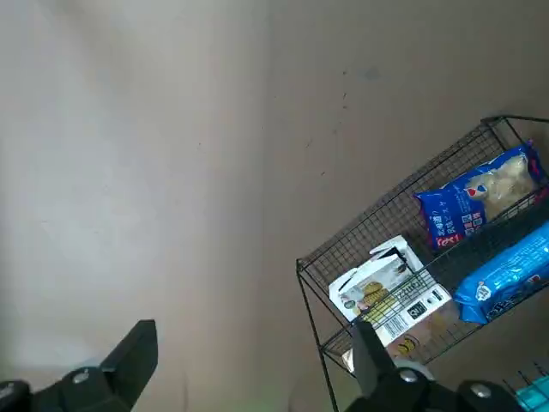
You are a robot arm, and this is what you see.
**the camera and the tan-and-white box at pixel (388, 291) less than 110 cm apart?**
Yes

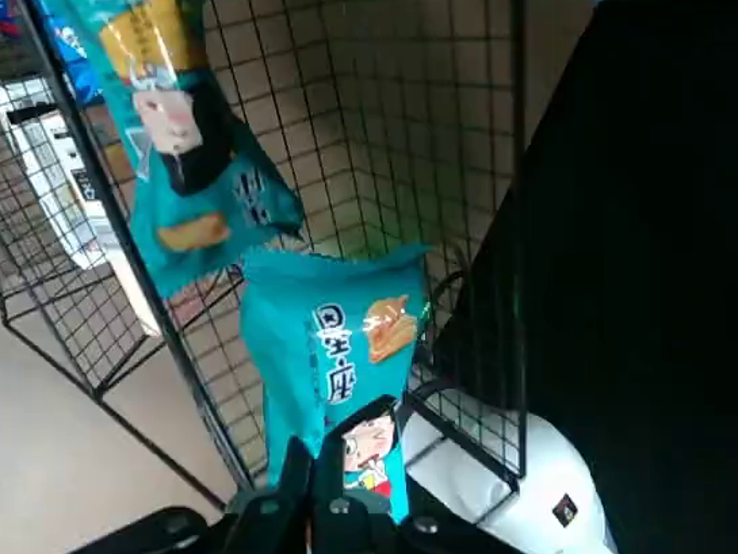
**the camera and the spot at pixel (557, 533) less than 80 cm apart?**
Yes

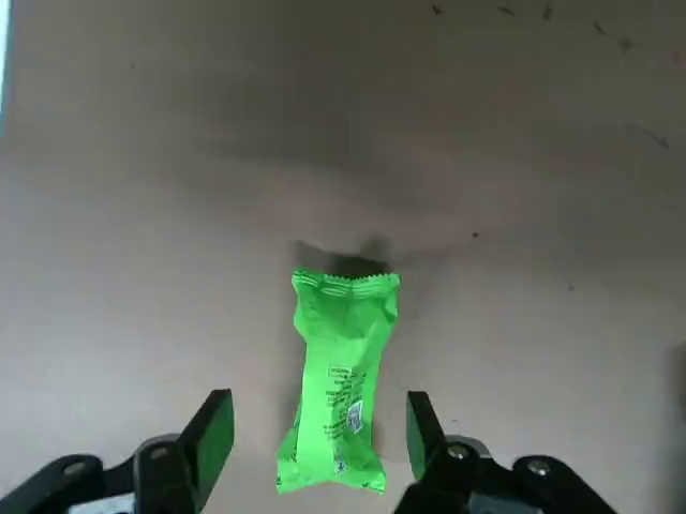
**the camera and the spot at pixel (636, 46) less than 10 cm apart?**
No

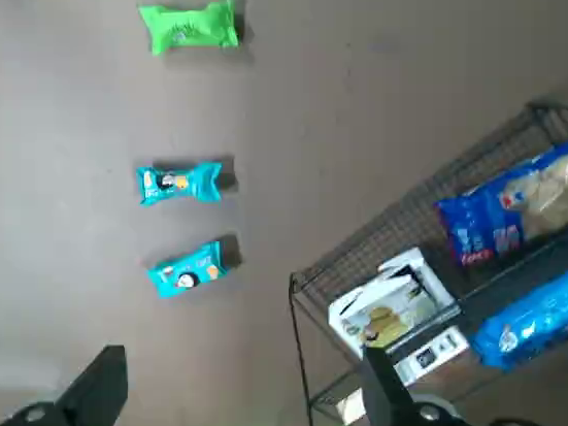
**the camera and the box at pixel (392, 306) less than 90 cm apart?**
Yes

